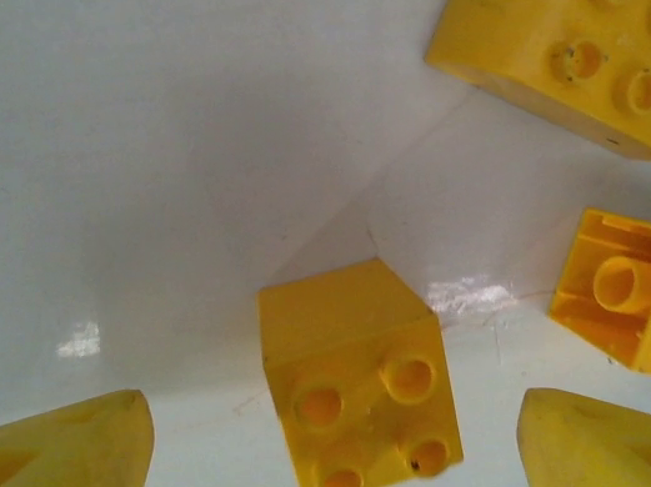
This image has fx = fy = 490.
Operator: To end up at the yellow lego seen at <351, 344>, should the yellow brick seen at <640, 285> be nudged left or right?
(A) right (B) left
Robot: (B) left
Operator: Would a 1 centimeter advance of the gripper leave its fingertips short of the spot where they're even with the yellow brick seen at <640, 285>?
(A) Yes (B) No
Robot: (A) Yes
